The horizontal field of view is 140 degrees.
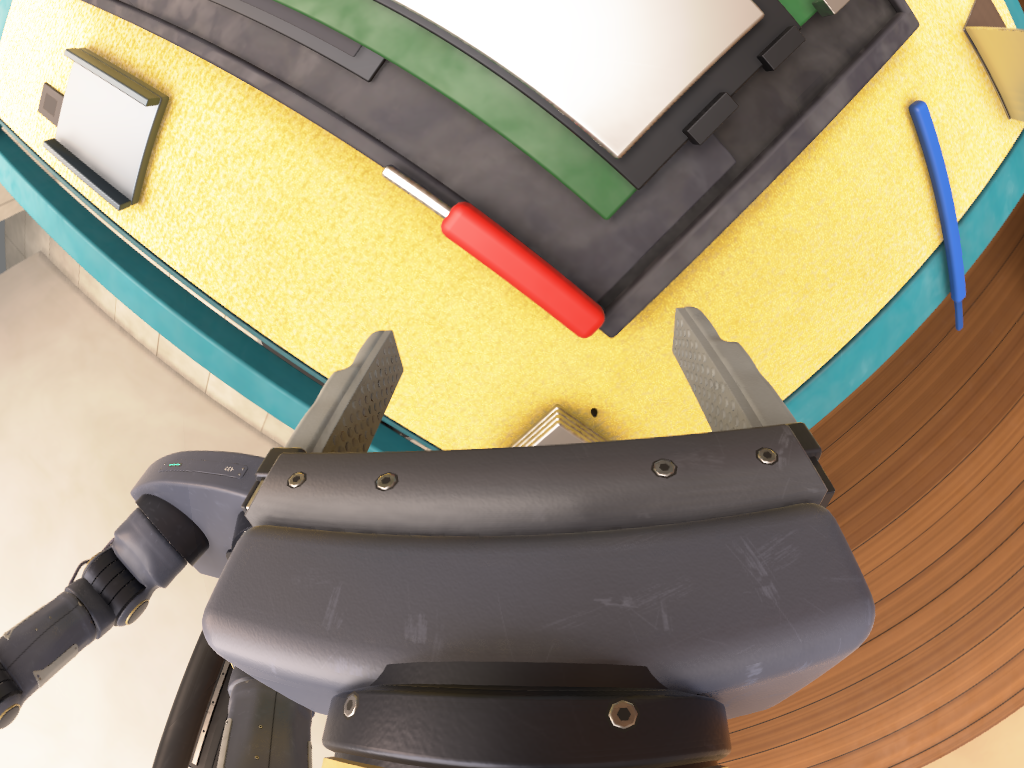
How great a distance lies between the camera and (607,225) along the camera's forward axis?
0.27 metres

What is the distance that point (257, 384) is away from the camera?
41.1 centimetres

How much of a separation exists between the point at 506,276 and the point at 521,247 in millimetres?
21

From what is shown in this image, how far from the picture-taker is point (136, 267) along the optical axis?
34.7cm

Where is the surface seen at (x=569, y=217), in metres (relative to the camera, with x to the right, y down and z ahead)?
(0.039, -0.113, 0.269)

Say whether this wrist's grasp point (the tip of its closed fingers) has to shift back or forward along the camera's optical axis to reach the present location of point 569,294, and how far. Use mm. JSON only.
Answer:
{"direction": "forward", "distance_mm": 109}

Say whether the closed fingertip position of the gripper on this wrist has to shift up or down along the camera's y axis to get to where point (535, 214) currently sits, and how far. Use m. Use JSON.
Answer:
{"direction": "up", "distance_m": 0.097}

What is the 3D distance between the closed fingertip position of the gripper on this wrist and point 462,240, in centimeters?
12.3

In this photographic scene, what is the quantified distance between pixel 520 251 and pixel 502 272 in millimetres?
18

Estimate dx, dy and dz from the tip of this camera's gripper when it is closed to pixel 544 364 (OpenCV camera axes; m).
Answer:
(0.020, 0.000, 0.213)

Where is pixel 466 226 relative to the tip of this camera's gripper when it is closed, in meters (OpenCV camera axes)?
(-0.037, -0.080, 0.085)

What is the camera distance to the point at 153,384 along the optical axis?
4.176ft

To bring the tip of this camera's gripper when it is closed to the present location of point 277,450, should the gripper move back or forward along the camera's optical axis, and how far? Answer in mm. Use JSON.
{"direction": "back", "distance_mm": 63}

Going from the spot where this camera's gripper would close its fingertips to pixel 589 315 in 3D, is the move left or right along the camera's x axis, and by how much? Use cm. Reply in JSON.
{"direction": "right", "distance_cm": 4.4}

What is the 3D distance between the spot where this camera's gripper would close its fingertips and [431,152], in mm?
171

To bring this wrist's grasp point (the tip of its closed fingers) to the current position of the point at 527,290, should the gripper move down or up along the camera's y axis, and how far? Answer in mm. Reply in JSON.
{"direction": "up", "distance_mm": 44}

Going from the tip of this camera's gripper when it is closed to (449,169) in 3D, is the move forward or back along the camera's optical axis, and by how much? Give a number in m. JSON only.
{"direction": "forward", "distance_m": 0.090}

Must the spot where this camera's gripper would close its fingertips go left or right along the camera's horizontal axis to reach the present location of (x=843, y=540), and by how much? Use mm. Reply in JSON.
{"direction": "right", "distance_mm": 44}

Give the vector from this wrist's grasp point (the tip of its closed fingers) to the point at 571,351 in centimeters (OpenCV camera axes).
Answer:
(4.4, -1.1, 20.4)

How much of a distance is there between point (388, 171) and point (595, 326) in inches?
6.79
